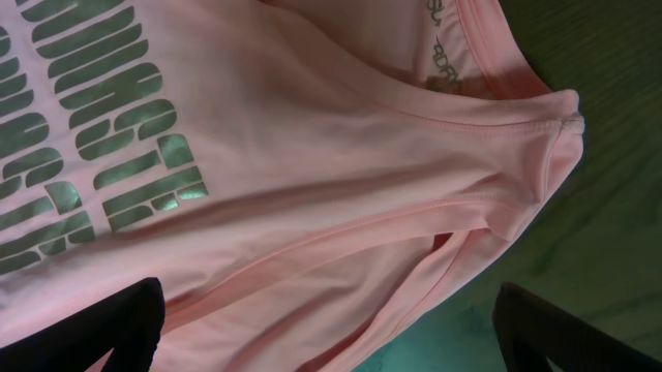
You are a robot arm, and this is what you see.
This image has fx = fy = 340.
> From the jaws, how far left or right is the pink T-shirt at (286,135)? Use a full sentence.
The off-center distance of the pink T-shirt at (286,135) from the gripper centerline is 2.5 cm to the left.
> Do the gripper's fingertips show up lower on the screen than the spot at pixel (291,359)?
No.
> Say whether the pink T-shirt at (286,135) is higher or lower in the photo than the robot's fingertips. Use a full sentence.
In the photo, the pink T-shirt at (286,135) appears higher than the robot's fingertips.
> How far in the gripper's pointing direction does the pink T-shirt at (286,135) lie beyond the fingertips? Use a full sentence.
The pink T-shirt at (286,135) lies ahead of the gripper tips, along the gripper axis, by 11.9 cm.
